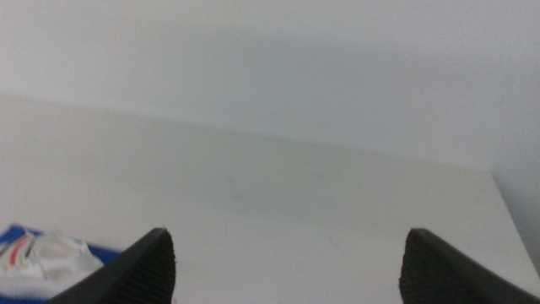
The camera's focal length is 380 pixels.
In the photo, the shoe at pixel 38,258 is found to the left of the gripper.
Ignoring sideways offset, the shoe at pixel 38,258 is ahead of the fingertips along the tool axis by 21.2 cm.
